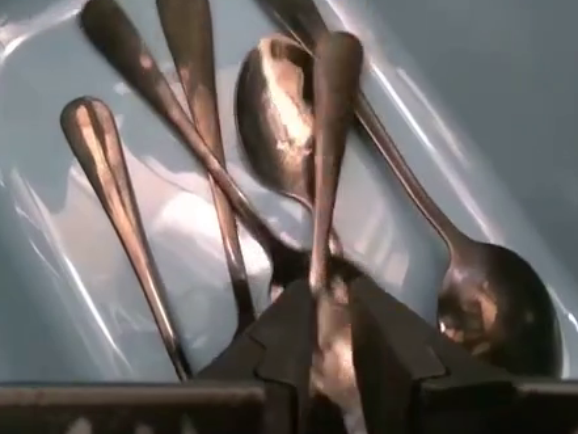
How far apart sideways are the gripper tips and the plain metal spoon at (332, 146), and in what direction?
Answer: Right 6 mm
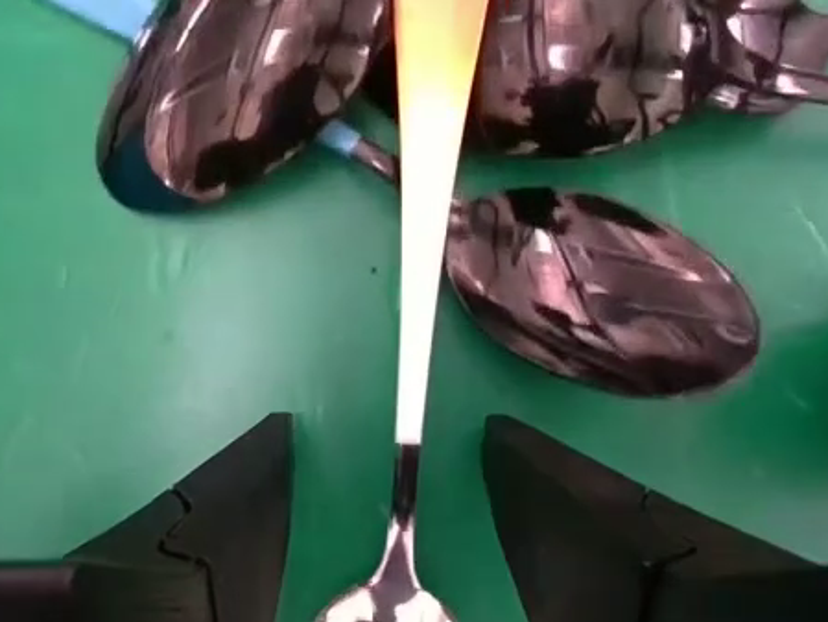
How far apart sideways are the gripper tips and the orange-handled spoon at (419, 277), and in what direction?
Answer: Right 5 mm
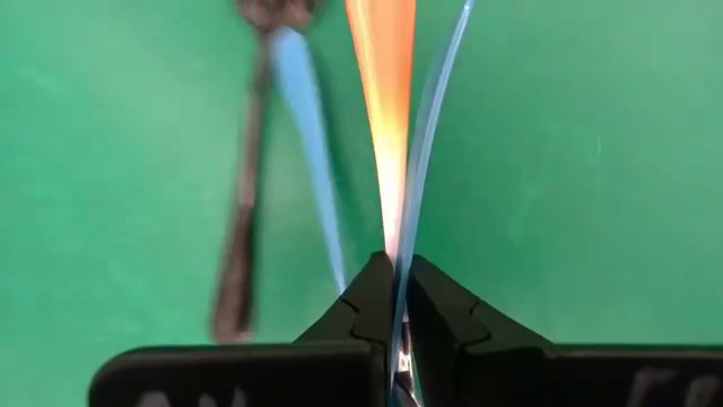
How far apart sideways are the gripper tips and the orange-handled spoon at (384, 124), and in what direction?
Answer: Left 3 mm
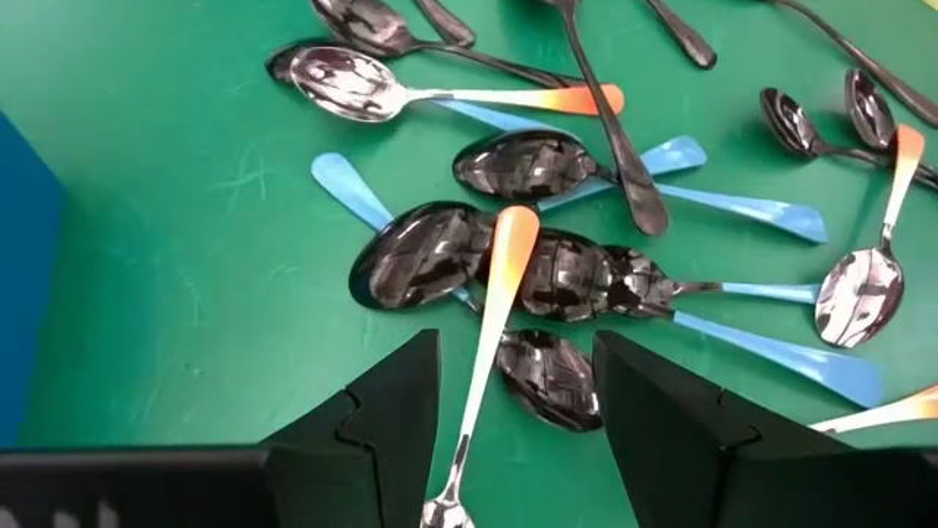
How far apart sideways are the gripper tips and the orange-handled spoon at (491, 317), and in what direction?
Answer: Left 3 mm
